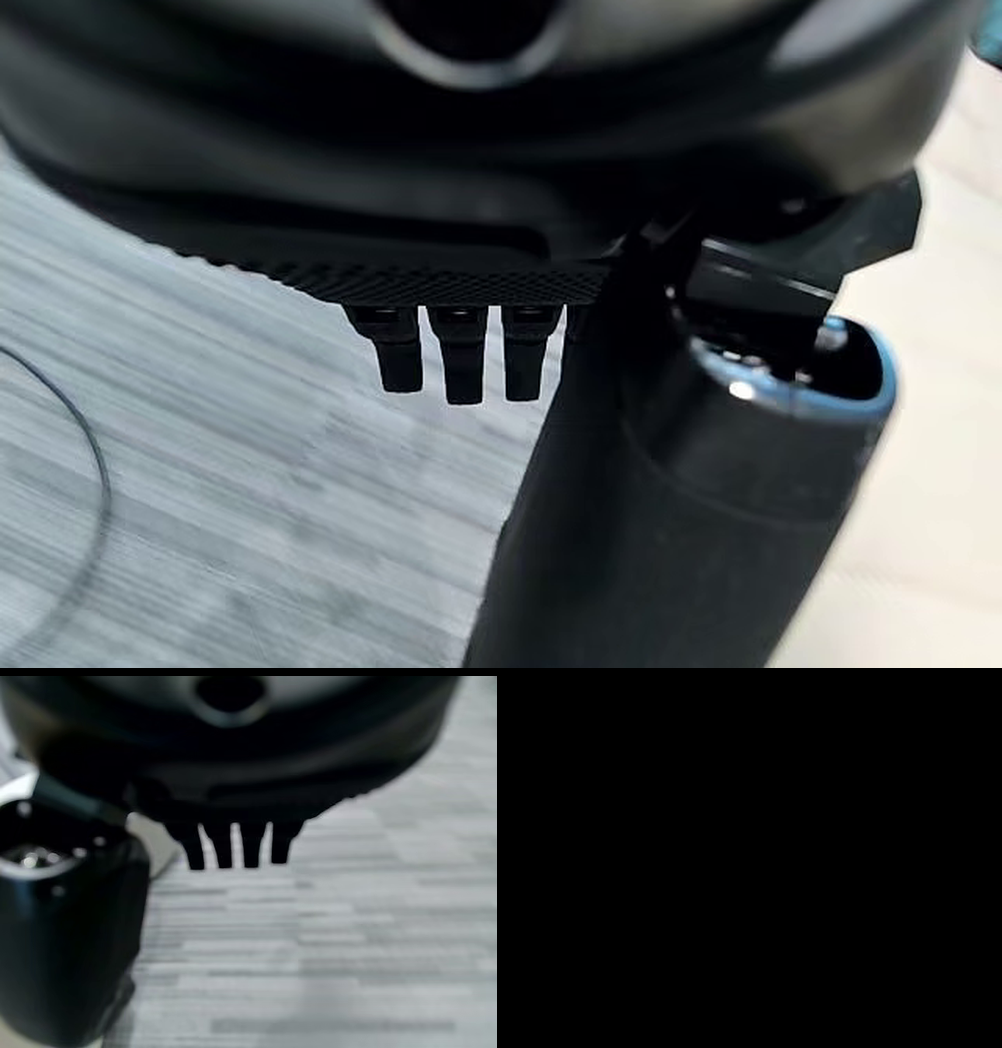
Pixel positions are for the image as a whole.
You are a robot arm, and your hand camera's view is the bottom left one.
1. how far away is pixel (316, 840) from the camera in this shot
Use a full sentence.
From where the picture was taken, pixel (316, 840) is about 939 mm away.
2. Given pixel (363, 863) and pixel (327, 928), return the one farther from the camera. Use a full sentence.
In this photo, of pixel (363, 863) and pixel (327, 928), the more distant one is pixel (363, 863).
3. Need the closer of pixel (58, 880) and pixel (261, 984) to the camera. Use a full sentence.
Of pixel (58, 880) and pixel (261, 984), nearest the camera position is pixel (58, 880).
